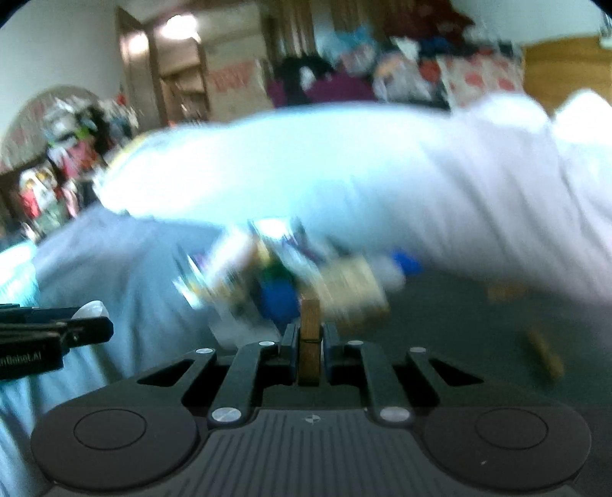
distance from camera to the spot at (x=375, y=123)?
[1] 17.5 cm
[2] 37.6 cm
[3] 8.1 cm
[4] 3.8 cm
2
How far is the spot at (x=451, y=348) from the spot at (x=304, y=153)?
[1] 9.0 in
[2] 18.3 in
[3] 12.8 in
3
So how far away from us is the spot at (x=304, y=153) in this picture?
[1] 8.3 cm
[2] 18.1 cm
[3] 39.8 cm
3
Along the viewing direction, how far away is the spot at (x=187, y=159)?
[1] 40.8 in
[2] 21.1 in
2
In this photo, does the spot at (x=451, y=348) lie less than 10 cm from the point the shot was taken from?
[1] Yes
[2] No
2
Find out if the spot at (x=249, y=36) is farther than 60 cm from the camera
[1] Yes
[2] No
1
